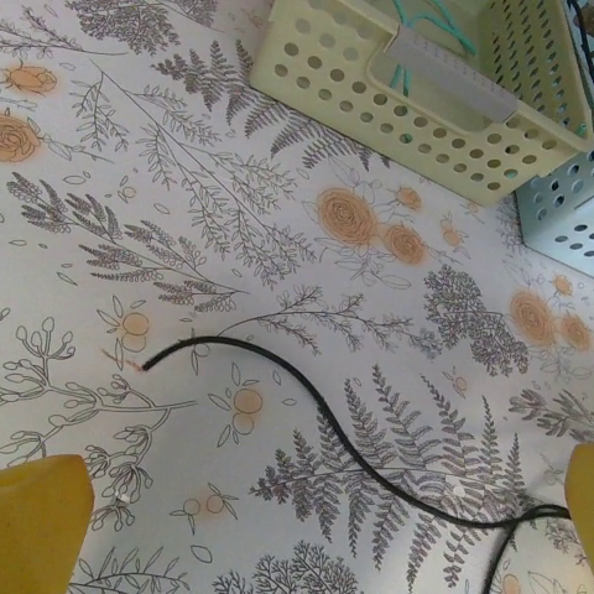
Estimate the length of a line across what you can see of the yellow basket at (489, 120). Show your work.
Physical span ≈ 19.5 cm
Edges: (282, 102), (587, 102)
Span in pixels = 587 − 282 = 305 px
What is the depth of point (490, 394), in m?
0.277
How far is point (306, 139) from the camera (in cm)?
29.9
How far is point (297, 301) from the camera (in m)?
0.244
